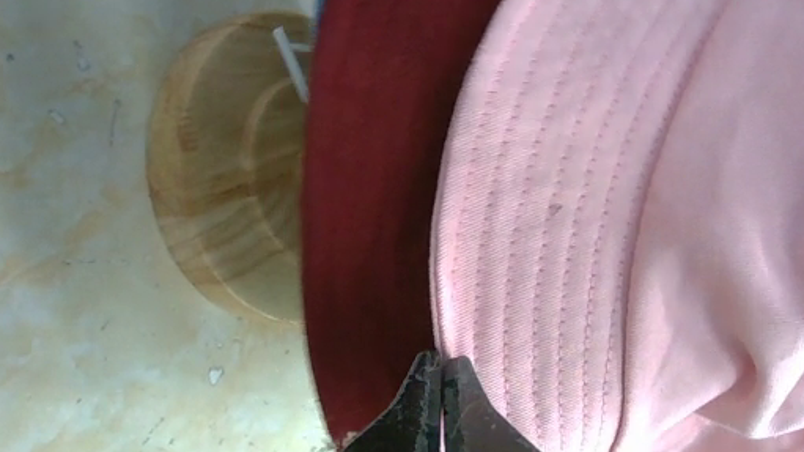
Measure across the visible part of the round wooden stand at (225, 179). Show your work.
Actual size ~ 12.5 cm
Edges: (221, 306), (231, 20)
Apparent size = sqrt((231 - 221)**2 + (306 - 20)**2) = 286 px
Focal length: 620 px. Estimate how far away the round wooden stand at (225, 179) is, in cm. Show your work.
Distance from the camera = focal length * actual size / apparent size = 620 * 12.5 / 286 = 27.1 cm
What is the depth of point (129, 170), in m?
0.247
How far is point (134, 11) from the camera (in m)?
0.244
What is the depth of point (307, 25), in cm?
29.9
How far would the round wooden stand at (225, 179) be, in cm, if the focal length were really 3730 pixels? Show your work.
Distance from the camera = focal length * actual size / apparent size = 3730 * 12.5 / 286 = 163.0 cm
